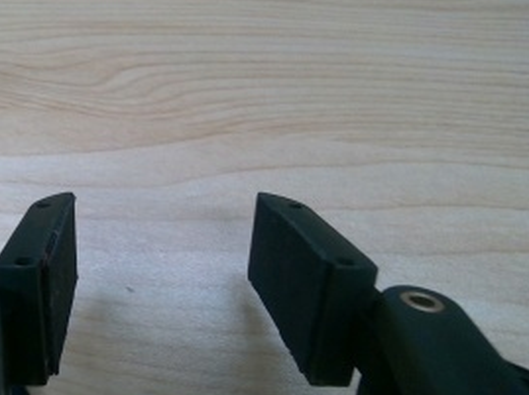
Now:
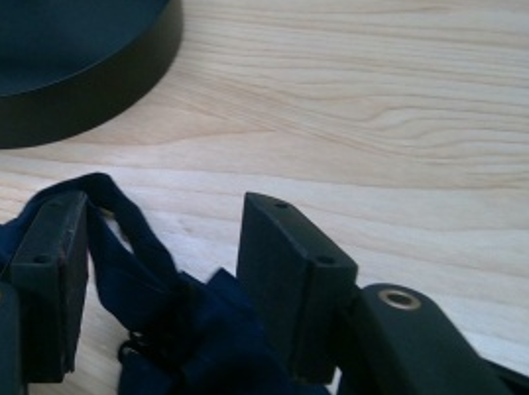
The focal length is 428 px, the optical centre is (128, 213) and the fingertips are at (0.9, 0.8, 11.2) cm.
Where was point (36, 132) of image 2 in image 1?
out of view
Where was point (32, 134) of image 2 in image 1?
out of view
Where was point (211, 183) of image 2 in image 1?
out of view
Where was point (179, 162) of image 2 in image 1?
out of view
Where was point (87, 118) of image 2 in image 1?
out of view
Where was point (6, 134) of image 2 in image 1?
out of view
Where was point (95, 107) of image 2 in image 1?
out of view
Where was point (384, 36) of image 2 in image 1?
out of view
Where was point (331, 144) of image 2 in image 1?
[61, 113]
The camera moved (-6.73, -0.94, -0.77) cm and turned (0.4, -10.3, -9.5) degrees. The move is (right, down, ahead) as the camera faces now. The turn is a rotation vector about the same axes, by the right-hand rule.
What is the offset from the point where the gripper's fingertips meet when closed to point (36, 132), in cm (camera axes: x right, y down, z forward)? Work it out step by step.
Same point in image 1: out of view, so can't triangulate
Depth ≈ 17.7 cm
Right of the camera = (x − centre x) × depth ÷ focal length = (36 − 128) × 17.7 ÷ 428 = -3.8 cm
Down from the camera = (y − centre y) × depth ÷ focal length = (132 − 213) × 17.7 ÷ 428 = -3.3 cm
Offset = (right, down, depth) − fingertips = (-3.8, -3.3, 17.7) − (0.9, 0.8, 11.2) = (-4.7, -4.1, 6.5) cm
Would closing now pinch that exact spot? no
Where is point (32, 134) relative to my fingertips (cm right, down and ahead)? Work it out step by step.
Same point in image 1: out of view, so can't triangulate
Depth ≈ 17.8 cm
Right of the camera = (x − centre x) × depth ÷ focal length = (32 − 128) × 17.8 ÷ 428 = -4.0 cm
Down from the camera = (y − centre y) × depth ÷ focal length = (134 − 213) × 17.8 ÷ 428 = -3.3 cm
Offset = (right, down, depth) − fingertips = (-4.0, -3.3, 17.8) − (0.9, 0.8, 11.2) = (-4.9, -4.1, 6.6) cm
Would closing now pinch that exact spot? no
